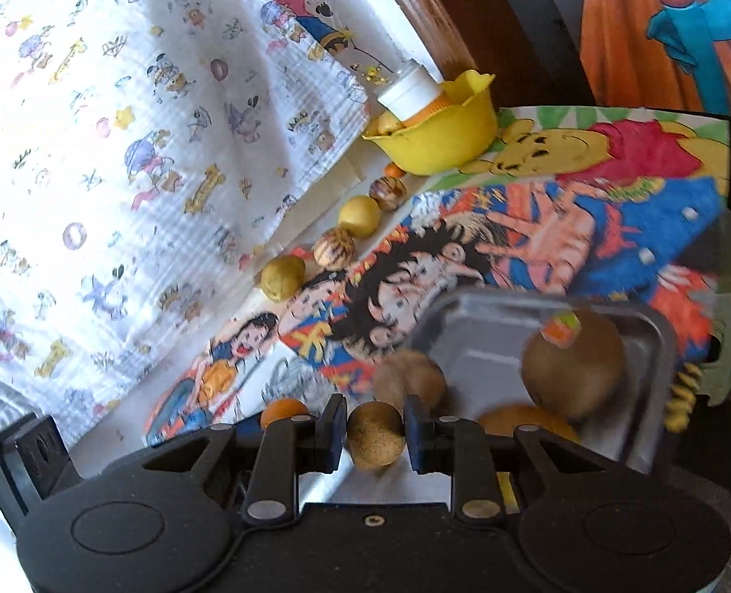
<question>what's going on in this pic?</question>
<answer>A black two-finger gripper has a small brown round object between its fingertips, above a cartoon-covered table with a metal tray and assorted fruit-like items.</answer>
<question>Is the spot at pixel (266,464) or the small brown round fruit located at (374,435) the nearer one?</question>
<answer>spot at pixel (266,464)</answer>
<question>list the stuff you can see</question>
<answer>A black gripper, a metal tray, several round fruit-like items, a yellow bowl holding a white-topped container, cartoon-printed mats and a white patterned curtain.</answer>
<question>The spot at pixel (176,314) — depth, in centimetres? No need to be exact.</question>
<answer>43</answer>
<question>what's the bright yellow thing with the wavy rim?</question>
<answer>It's a yellow bowl.</answer>
<question>Based on this photo, what's the distance between the spot at pixel (375,37) and the small brown round fruit located at (374,435), in centimetres? No need to be exact.</question>
<answer>66</answer>
